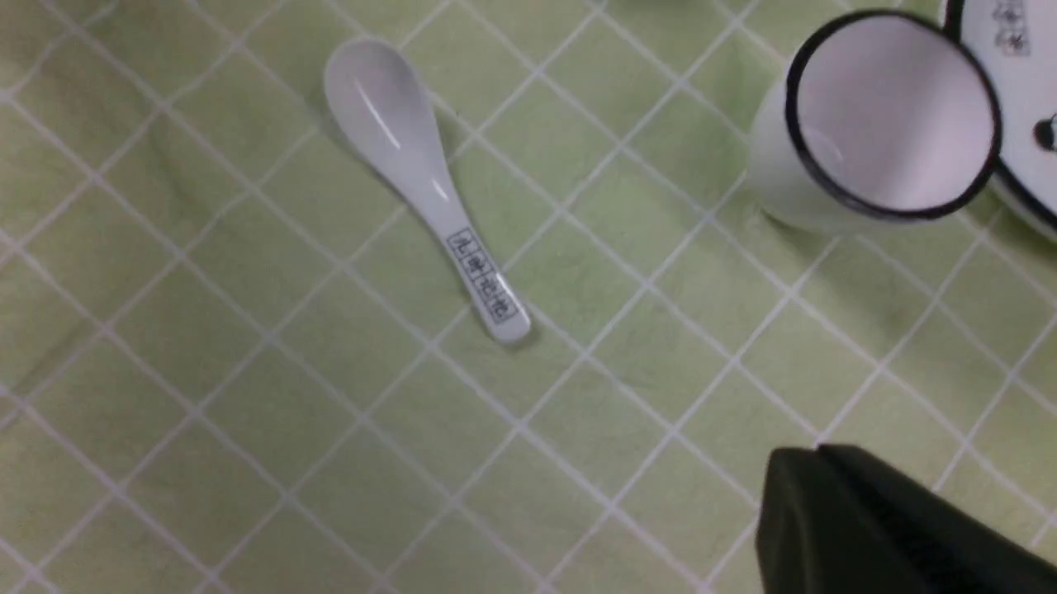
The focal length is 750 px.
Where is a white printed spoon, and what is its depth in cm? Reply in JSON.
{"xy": [428, 182], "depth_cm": 30.1}
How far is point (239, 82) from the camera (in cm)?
32.0
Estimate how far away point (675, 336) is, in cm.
31.2
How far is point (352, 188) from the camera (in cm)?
31.4
